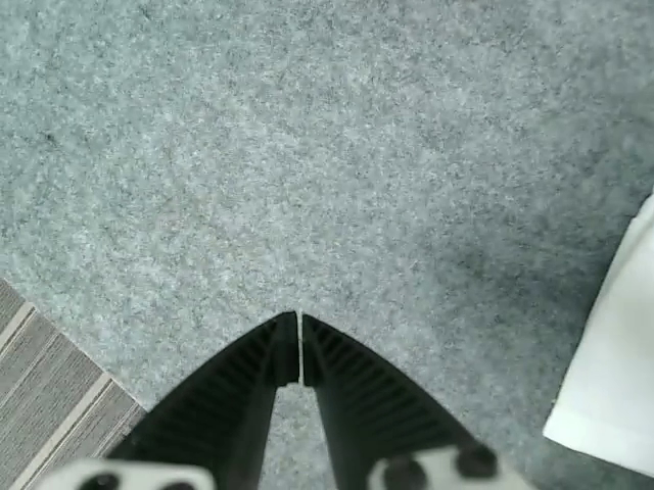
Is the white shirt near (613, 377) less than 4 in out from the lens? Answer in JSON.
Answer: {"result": false}
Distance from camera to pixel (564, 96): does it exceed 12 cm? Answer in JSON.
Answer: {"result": true}
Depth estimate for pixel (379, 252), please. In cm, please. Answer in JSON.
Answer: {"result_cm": 22.3}
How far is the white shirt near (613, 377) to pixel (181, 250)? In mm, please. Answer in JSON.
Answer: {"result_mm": 215}
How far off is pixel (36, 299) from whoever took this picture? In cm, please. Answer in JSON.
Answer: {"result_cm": 24.7}
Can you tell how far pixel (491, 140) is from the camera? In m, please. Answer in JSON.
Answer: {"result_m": 0.212}
